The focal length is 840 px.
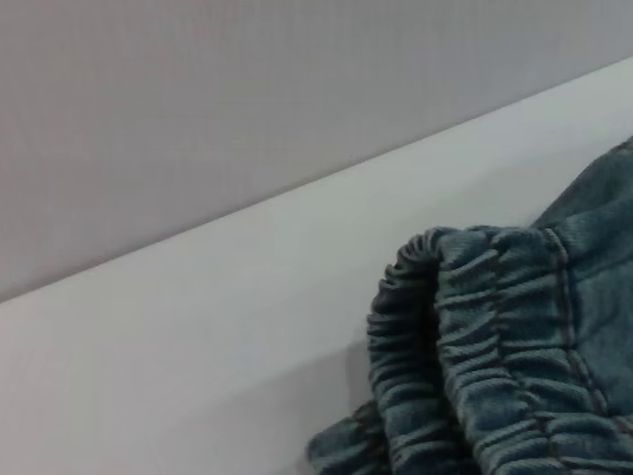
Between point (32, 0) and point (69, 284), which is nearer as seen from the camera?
point (32, 0)

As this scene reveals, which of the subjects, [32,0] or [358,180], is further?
[358,180]

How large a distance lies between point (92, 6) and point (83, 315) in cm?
12.5

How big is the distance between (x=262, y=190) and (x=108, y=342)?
9.4cm

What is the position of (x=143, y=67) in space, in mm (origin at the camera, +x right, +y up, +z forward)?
(-62, 61, 303)

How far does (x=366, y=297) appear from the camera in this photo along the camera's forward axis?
1.103 feet

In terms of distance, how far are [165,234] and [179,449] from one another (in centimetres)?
10.0

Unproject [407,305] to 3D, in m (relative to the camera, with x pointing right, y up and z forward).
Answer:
(0.033, -0.025, 0.307)

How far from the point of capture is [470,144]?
0.390 meters

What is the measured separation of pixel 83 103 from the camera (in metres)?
0.302

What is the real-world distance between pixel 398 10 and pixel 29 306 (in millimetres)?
191

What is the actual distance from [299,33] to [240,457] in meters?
0.159

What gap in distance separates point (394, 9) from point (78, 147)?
134 mm

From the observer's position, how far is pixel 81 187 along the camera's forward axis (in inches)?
12.88

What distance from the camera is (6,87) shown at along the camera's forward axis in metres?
0.286

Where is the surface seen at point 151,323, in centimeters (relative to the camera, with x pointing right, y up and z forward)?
(-6.5, -3.4, 33.5)

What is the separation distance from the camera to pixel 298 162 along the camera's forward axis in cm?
36.8

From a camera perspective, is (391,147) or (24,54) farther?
(391,147)

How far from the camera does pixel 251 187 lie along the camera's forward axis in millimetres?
367

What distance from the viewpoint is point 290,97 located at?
342 millimetres

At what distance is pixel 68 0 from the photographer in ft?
0.901
